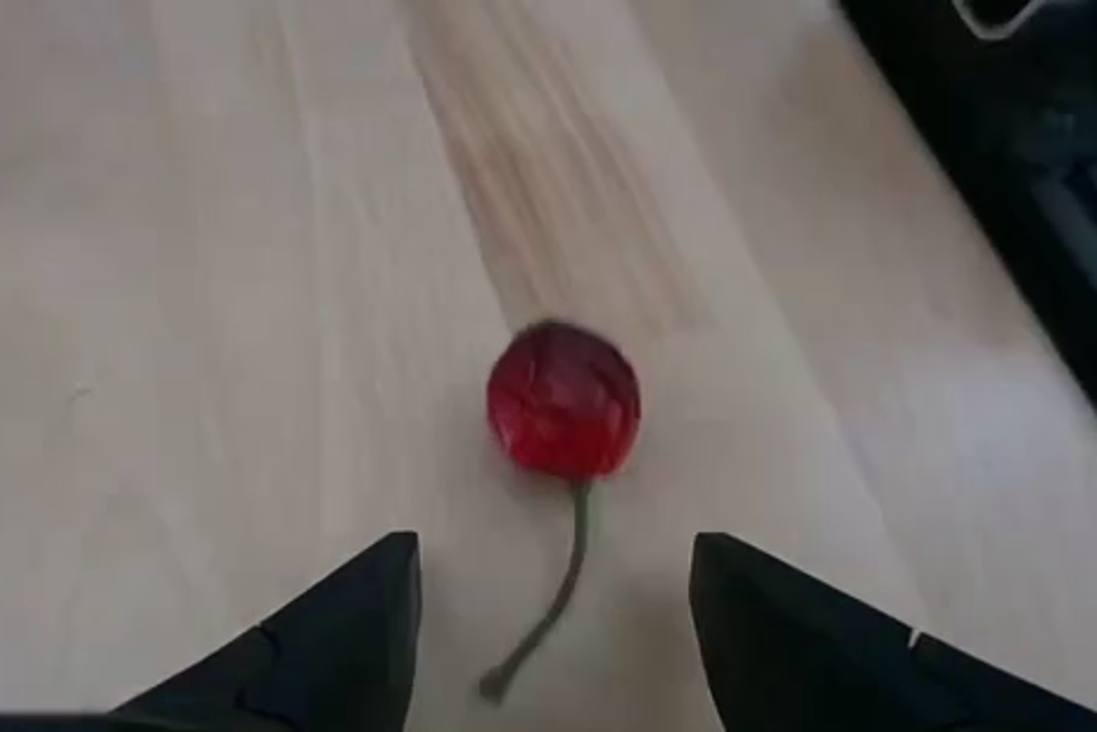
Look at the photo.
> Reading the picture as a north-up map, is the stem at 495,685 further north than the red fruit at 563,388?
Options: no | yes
no
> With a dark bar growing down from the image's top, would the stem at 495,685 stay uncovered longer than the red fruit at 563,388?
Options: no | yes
yes
